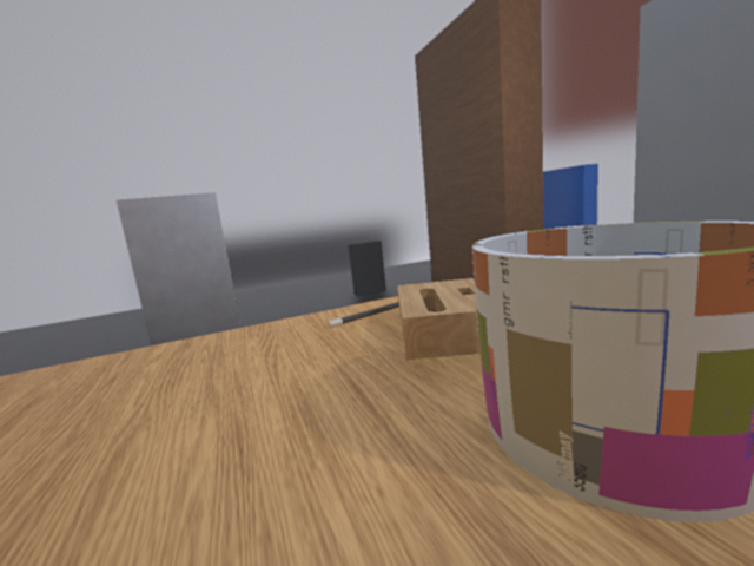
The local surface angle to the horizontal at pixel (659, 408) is 88 degrees.
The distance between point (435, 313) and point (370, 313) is 138 mm.
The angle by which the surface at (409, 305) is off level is 0 degrees.
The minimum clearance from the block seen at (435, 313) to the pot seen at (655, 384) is 40 mm.
